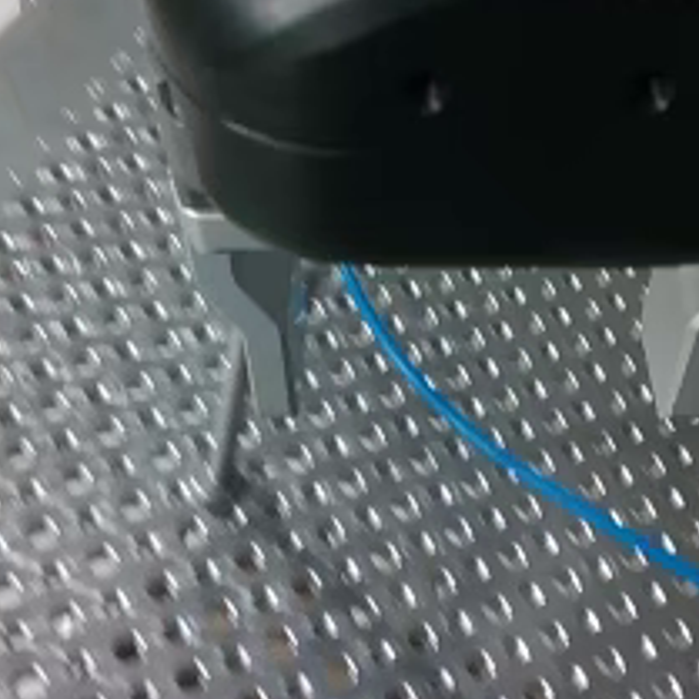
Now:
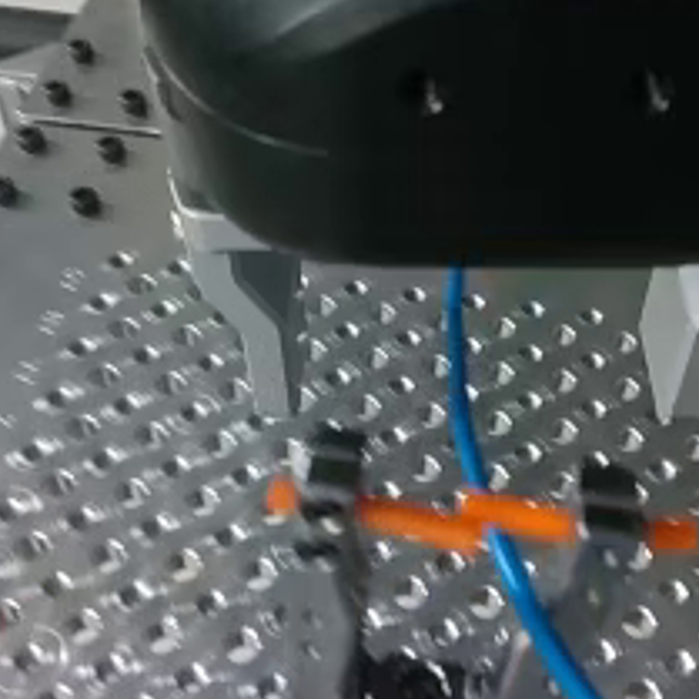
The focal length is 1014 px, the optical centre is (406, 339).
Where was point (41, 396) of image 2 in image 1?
[103, 112]
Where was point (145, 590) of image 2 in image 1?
[137, 251]
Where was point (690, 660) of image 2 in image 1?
[479, 405]
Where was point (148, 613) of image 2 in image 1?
[135, 264]
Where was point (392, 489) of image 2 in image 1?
hidden
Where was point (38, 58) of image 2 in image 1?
out of view
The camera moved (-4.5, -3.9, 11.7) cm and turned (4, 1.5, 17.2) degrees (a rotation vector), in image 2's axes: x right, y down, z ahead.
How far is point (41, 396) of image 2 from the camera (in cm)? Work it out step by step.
Same point in image 1: (103, 112)
Lens distortion: small
Corrected for the turn = (103, 112) rotated by (-4, -1.5, -17.2) degrees = (34, 286)
Shift in y = 286 − 396 = -110 px
Pixels from centre = 286 − 339 = -53 px
Depth = (focal length × move down − pixels from centre × move ahead) ÷ shift = (1014 × (-3.9) − (-53) × 11.7) ÷ (-110) = (-3954.6 − (-620.1)) ÷ (-110) = -3334.5 ÷ (-110) = 30.3 cm
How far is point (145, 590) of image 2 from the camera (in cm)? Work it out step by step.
Same point in image 1: (137, 251)
Lens distortion: small
Corrected for the turn = (137, 251) rotated by (-4, -1.5, -17.2) degrees = (105, 408)
Shift in y = 408 − 590 = -182 px
Pixels from centre = 408 − 339 = 69 px
Depth = (focal length × move down − pixels from centre × move ahead) ÷ shift = (1014 × (-3.9) − 69 × 11.7) ÷ (-182) = (-3954.6 − 807.3) ÷ (-182) = -4761.9 ÷ (-182) = 26.2 cm
